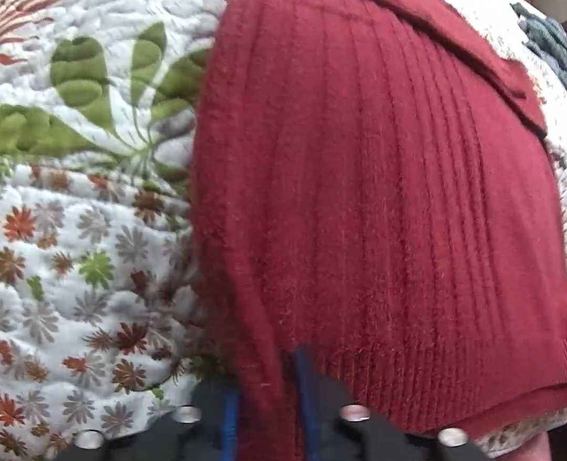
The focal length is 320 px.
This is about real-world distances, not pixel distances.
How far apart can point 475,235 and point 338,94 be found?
0.130m

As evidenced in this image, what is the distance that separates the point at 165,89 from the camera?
0.422 feet

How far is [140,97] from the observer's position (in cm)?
12.1

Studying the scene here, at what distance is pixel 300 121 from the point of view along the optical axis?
0.151 metres

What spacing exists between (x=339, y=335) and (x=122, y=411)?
3.69 inches

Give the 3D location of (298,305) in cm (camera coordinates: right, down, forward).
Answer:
(0.6, 3.0, 12.7)

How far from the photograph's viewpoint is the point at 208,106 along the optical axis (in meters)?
0.126

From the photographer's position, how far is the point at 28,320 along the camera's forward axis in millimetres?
80

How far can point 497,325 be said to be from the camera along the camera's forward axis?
0.182 metres

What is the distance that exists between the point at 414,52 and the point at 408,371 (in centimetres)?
24.8

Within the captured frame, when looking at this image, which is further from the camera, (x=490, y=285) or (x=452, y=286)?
(x=490, y=285)

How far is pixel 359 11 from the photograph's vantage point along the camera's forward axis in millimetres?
219

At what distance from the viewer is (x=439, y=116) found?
213 millimetres

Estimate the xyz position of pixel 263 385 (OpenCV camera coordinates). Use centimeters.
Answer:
(-0.6, 5.1, 9.8)

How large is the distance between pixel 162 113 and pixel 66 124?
0.042 metres

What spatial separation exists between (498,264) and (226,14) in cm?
24.2

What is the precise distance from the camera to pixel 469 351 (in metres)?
0.160

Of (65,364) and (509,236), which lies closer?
(65,364)

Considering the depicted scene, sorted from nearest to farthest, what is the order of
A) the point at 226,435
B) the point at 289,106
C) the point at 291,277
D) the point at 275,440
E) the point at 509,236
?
the point at 226,435, the point at 275,440, the point at 291,277, the point at 289,106, the point at 509,236

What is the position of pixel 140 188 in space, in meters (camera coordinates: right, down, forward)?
(-0.054, -0.017, 0.115)

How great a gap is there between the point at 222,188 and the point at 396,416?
0.132 meters

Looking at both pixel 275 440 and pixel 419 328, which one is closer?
pixel 275 440

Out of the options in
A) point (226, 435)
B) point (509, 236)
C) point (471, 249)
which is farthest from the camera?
point (509, 236)
